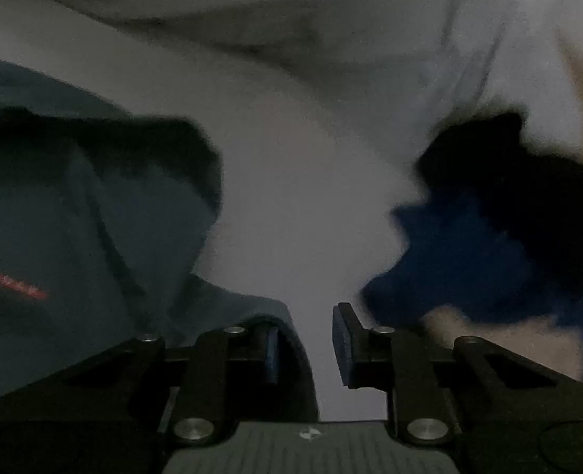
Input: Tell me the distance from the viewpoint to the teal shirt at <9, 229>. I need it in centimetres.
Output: Around 14.6 centimetres.
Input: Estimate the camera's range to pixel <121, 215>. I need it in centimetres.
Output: It's about 18.0 centimetres away.
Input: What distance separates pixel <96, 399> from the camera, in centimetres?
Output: Maybe 6.7 centimetres.
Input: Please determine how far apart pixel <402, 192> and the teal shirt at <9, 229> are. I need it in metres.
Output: Looks like 0.396 metres.
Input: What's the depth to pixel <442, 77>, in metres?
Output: Approximately 0.469 metres.
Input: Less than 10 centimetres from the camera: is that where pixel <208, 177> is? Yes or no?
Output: no
